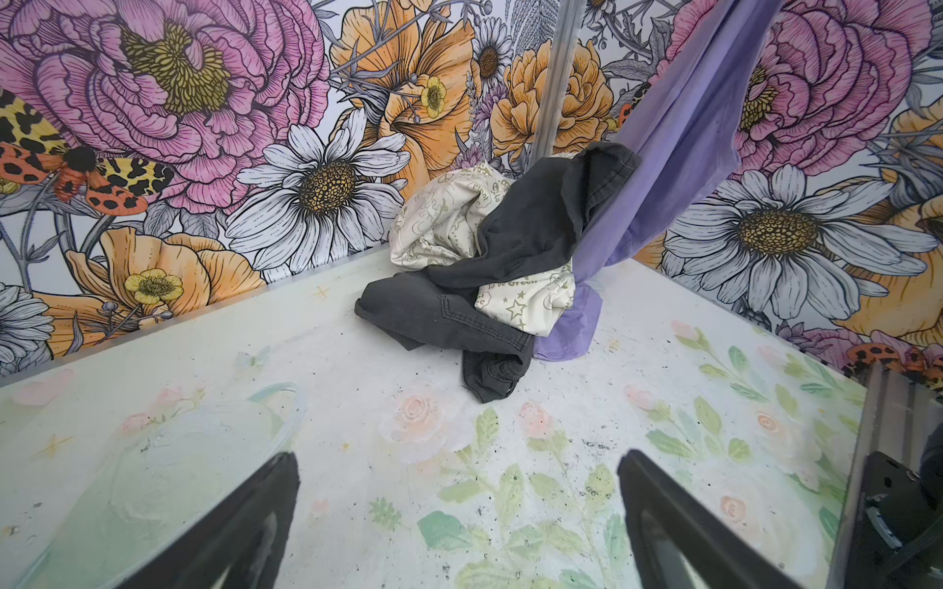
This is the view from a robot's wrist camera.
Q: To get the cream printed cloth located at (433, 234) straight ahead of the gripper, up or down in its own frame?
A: down
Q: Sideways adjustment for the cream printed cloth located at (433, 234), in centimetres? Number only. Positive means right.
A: -3.5
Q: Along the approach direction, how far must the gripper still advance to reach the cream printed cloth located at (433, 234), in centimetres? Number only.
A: 43.8
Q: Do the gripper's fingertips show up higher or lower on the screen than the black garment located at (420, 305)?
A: lower
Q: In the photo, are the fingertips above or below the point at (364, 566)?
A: above
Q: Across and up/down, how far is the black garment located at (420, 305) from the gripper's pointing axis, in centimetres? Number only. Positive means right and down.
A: [-4.9, 14.0]
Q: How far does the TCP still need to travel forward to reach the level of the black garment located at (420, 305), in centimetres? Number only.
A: 33.2
